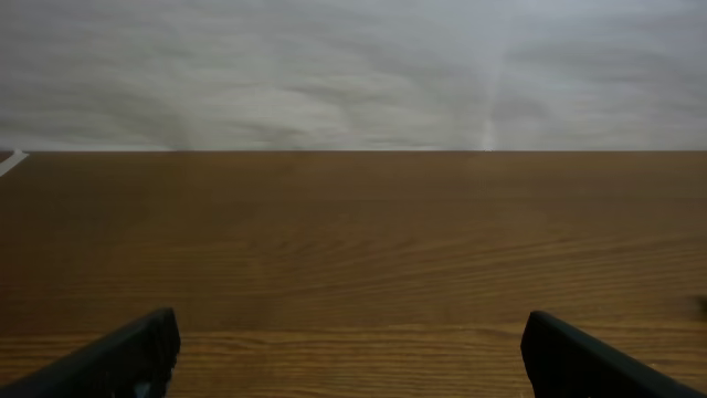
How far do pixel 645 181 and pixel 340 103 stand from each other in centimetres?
49.5

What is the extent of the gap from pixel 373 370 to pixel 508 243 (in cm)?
23.2

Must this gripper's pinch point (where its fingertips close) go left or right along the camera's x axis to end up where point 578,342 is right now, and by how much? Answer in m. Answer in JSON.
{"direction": "right", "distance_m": 0.048}

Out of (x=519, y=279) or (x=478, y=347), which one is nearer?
(x=478, y=347)

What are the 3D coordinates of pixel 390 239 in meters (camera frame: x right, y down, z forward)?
(0.052, 0.046, 0.418)

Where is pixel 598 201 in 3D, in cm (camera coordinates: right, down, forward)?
(35.2, 0.3, 49.5)

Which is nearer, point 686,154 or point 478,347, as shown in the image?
point 478,347

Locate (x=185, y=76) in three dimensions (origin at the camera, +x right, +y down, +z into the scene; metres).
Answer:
(-0.259, -0.199, 0.576)

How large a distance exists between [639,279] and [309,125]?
1.616 feet

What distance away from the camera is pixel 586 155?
2.083 feet

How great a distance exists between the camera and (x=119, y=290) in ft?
1.134

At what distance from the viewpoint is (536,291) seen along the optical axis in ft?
1.138

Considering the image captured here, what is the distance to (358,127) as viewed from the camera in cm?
62.7

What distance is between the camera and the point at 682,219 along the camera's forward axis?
456mm

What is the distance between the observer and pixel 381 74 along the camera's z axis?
22.89 inches

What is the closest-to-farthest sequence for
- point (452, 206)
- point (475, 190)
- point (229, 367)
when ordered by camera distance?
point (229, 367), point (452, 206), point (475, 190)

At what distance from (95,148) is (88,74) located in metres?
0.132

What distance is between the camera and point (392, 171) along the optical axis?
1.878ft

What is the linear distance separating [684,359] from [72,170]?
2.554ft

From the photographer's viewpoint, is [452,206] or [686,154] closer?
[452,206]

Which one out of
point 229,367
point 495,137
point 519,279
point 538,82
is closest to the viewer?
point 229,367

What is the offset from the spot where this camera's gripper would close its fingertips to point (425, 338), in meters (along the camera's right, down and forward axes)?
(0.067, 0.081, 0.203)

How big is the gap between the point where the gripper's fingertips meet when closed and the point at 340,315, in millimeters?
234

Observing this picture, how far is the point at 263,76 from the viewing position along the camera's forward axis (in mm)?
580

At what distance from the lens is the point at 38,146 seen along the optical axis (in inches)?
24.83

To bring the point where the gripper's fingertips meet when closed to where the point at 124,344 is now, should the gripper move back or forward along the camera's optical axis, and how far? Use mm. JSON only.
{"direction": "back", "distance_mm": 17}

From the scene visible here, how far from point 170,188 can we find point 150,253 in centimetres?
15.2
